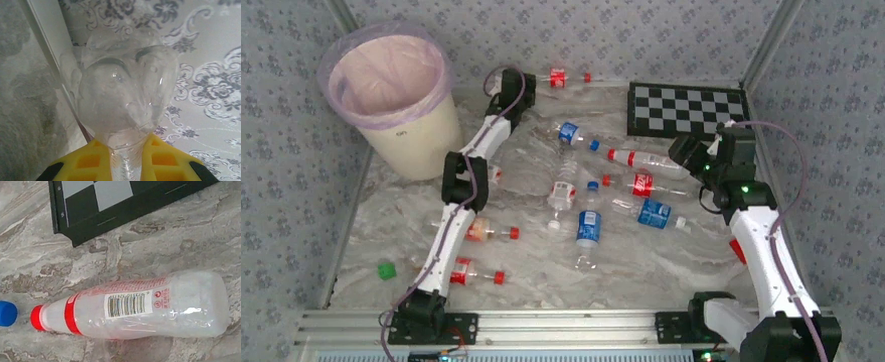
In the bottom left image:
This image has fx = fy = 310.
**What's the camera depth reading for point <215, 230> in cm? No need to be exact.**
31 centimetres

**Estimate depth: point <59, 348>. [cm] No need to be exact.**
35 centimetres

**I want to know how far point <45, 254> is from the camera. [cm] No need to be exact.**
40 centimetres

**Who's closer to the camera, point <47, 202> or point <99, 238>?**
point <99, 238>

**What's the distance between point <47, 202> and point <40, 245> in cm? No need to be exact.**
7 centimetres

